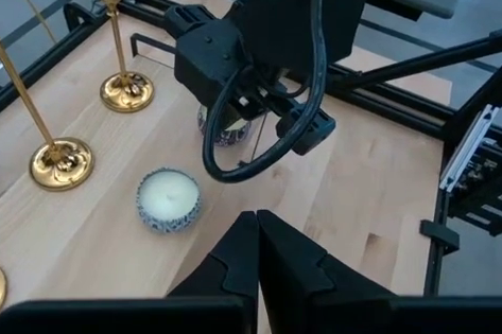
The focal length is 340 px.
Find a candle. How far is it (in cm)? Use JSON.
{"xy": [169, 194], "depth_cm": 33.0}
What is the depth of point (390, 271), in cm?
50.1
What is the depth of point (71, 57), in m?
0.672
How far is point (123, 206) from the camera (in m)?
0.352
